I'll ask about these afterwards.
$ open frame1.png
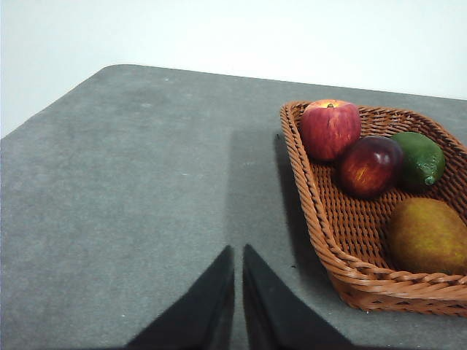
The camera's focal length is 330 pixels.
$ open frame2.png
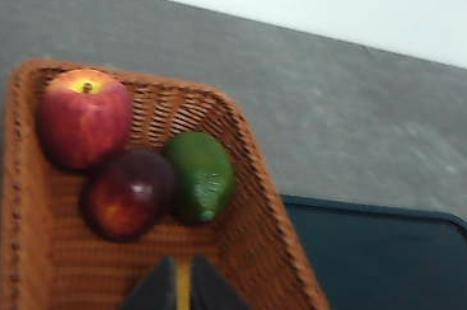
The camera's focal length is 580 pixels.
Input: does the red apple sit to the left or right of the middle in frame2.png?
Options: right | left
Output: left
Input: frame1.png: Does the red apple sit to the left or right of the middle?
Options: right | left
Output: right
